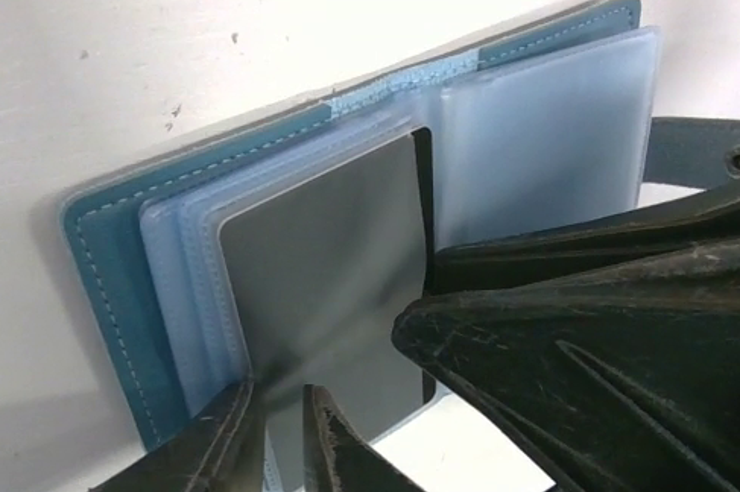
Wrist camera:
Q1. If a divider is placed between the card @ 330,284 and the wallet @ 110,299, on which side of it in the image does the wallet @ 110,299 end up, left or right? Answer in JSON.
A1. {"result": "left"}

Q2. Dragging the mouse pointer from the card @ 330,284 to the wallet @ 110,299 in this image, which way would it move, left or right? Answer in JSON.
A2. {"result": "left"}

